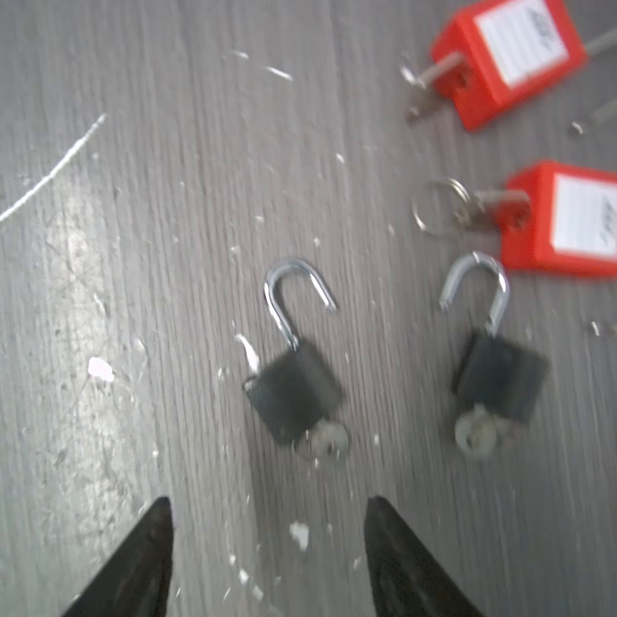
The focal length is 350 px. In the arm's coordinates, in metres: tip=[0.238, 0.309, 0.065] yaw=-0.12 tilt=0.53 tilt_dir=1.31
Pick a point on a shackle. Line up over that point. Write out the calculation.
Shackle: at (293, 264)
Spot straight below the gripper: (258, 448)
Error right in the picture ≈ 0.014 m
Error up in the picture ≈ 0.073 m
Picture right, in the arm's axes = (cos(yaw), sin(yaw)) = (cos(-0.12), sin(-0.12)) = (0.993, -0.120)
Picture up, in the arm's axes = (-sin(yaw), cos(yaw)) = (0.120, 0.993)
Move = error right * picture right + error up * picture up = 0.014 * (0.993, -0.120) + 0.073 * (0.120, 0.993) = (0.023, 0.071) m
New position = tip + move = (0.238, 0.309) + (0.023, 0.071) = (0.261, 0.380) m
Length of the move = sqrt(0.023^2 + 0.071^2) = 0.075 m
Lined up before the move (within 0.02 m)? 0.075 >= 0.02, so no
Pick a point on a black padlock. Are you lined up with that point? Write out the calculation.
Black padlock: at (501, 374)
Spot straight below the gripper: (258, 448)
Error right in the picture ≈ 0.100 m
Error up in the picture ≈ 0.030 m
Picture right, in the arm's axes = (cos(yaw), sin(yaw)) = (cos(-0.12), sin(-0.12)) = (0.993, -0.120)
Picture up, in the arm's axes = (-sin(yaw), cos(yaw)) = (0.120, 0.993)
Move = error right * picture right + error up * picture up = 0.100 * (0.993, -0.120) + 0.030 * (0.120, 0.993) = (0.103, 0.018) m
New position = tip + move = (0.238, 0.309) + (0.103, 0.018) = (0.341, 0.327) m
Length of the move = sqrt(0.103^2 + 0.018^2) = 0.105 m
Lined up (within 0.02 m)? 0.105 >= 0.02, so no
